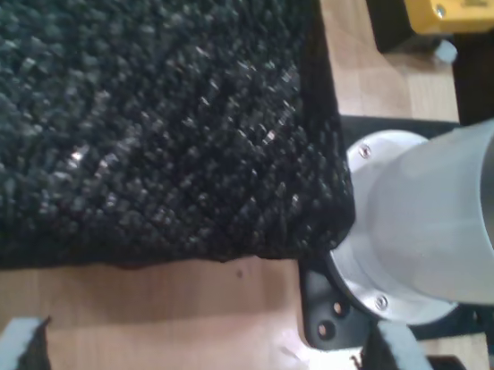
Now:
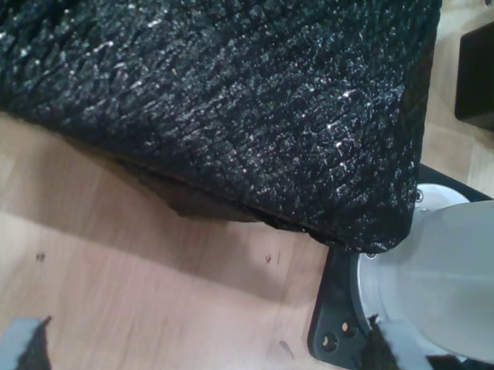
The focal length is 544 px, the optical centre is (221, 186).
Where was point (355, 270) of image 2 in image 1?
[328, 251]
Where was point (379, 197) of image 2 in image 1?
[312, 197]
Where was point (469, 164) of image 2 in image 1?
[409, 95]
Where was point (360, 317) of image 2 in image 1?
[348, 294]
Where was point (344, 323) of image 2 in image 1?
[336, 304]
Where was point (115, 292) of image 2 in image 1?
out of view
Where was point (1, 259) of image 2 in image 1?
out of view
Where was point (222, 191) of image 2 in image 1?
[147, 260]
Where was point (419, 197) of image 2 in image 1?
[367, 154]
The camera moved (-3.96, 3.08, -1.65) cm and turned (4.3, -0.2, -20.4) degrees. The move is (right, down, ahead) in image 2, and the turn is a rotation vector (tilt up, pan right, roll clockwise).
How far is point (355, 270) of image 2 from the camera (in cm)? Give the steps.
In image 1: (328, 251)
Lens distortion: small
Without the rotation = (328, 251) rotated by (-4.3, 0.2, 20.4) degrees = (294, 326)
Parallax in x = 294 − 355 = -61 px
Pixels from centre = 294 − 221 = 73 px
Depth = (focal length × move right − pixels from centre × move ahead) ÷ parallax = (544 × (-3.96) − 73 × (-1.65)) ÷ (-61) = (-2154.24 − (-120.45)) ÷ (-61) = -2033.79 ÷ (-61) = 33.3 cm
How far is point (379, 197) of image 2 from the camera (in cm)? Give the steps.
In image 1: (312, 197)
Lens distortion: small
Without the rotation = (312, 197) rotated by (-4.3, 0.2, 20.4) degrees = (298, 269)
Parallax in x = 298 − 379 = -81 px
Pixels from centre = 298 − 221 = 77 px
Depth = (focal length × move right − pixels from centre × move ahead) ÷ parallax = (544 × (-3.96) − 77 × (-1.65)) ÷ (-81) = (-2154.24 − (-127.05)) ÷ (-81) = -2027.19 ÷ (-81) = 25.0 cm
